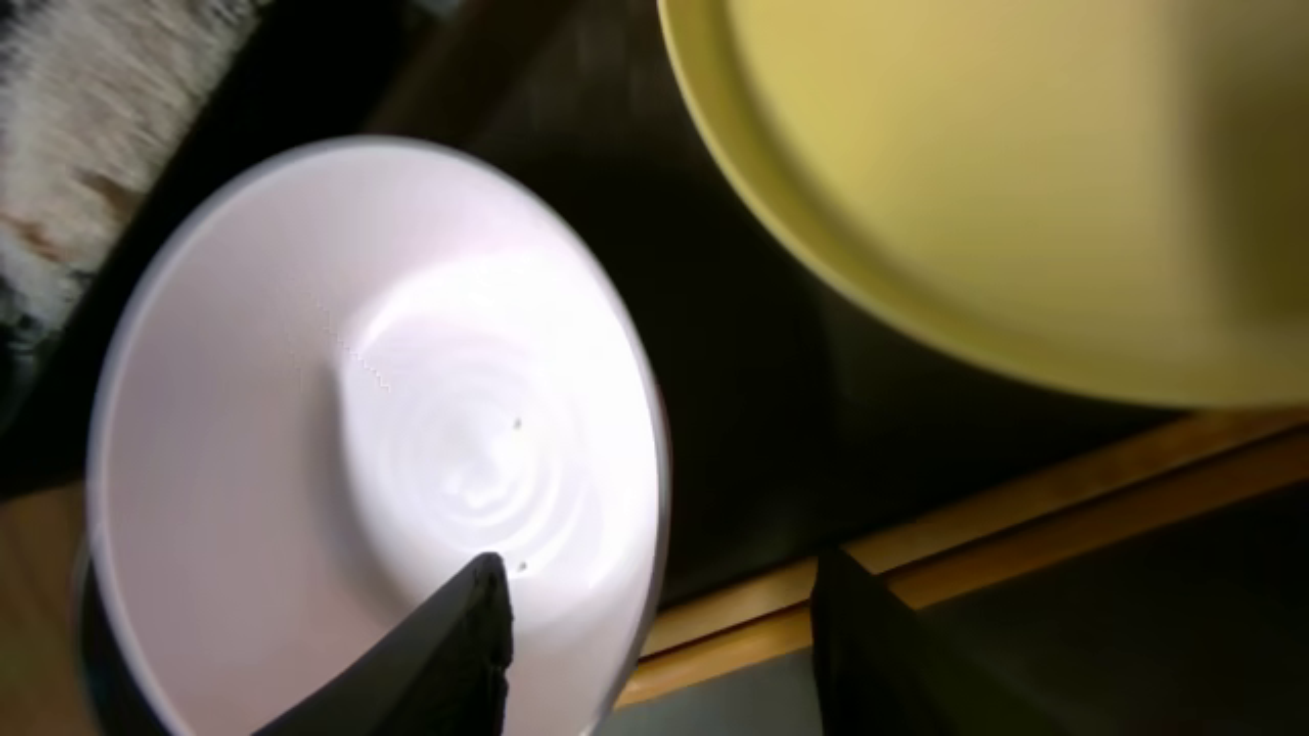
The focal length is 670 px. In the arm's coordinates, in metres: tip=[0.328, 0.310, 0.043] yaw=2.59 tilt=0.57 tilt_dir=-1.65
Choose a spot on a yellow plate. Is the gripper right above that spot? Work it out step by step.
Yellow plate: at (1019, 162)
Spot straight below the gripper: (714, 542)
Error right in the image ≈ 0.061 m
Error up in the image ≈ 0.076 m
Image right, in the arm's axes = (cos(yaw), sin(yaw)) = (cos(2.59), sin(2.59)) = (-0.852, 0.524)
Image up, in the arm's axes = (-sin(yaw), cos(yaw)) = (-0.524, -0.852)
Move = error right × image right + error up × image up = 0.061 × (-0.852, 0.524) + 0.076 × (-0.524, -0.852) = (-0.092, -0.033) m
New position = tip + move = (0.328, 0.310) + (-0.092, -0.033) = (0.236, 0.277) m
Length of the move = √((-0.092)² + (-0.033)²) = 0.098 m
Lined up (within 0.02 m)? 0.098 ≥ 0.02, so no
